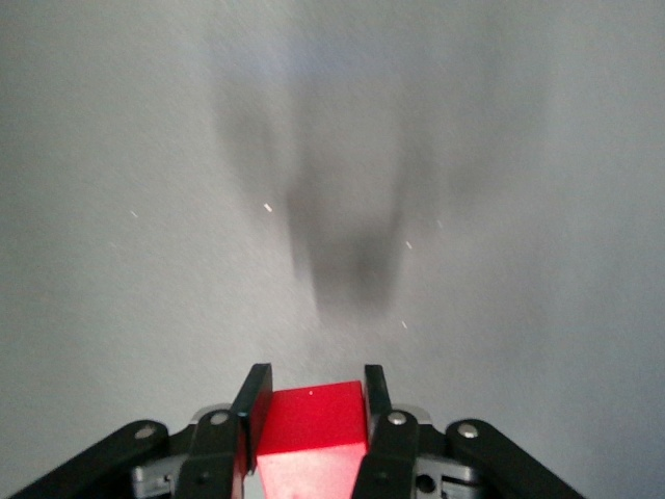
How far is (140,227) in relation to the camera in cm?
19.2

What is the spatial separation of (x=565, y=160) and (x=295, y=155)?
12.4 cm

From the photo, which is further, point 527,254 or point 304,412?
point 527,254

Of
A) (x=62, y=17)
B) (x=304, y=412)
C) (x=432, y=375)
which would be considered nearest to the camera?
(x=304, y=412)

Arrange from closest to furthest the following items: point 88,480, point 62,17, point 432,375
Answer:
point 88,480, point 62,17, point 432,375

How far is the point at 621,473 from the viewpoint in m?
0.251

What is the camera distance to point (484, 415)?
23.5cm

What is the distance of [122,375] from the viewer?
0.221 metres

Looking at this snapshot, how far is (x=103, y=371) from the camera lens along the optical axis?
219 millimetres

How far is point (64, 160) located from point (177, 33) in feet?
0.251

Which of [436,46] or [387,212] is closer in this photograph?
[436,46]

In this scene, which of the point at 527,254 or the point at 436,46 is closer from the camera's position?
the point at 436,46

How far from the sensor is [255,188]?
0.609ft

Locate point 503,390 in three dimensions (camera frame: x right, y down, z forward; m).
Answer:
(0.096, 0.080, 0.229)

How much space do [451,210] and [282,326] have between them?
0.342 feet

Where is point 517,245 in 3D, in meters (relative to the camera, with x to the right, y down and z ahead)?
(0.090, -0.003, 0.197)

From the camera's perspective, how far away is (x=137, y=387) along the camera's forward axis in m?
0.224

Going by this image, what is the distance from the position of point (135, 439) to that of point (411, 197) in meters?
0.143

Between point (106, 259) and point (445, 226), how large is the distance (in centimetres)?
16.6

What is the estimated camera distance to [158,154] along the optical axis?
0.587ft

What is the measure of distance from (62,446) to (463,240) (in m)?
0.259

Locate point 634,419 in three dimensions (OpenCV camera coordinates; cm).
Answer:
(17.7, 10.0, 23.6)

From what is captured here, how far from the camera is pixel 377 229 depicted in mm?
194
